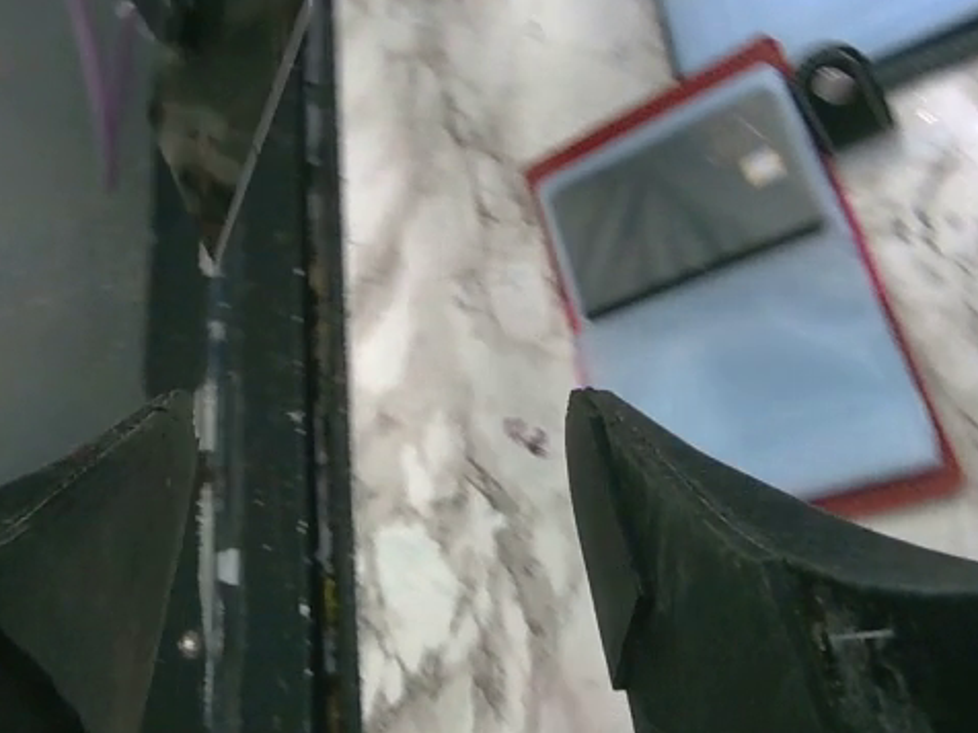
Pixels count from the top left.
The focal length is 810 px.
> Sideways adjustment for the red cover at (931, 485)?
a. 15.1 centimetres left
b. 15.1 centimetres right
b.
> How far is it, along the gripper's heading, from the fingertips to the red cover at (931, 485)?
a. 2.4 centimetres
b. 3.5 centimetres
a.
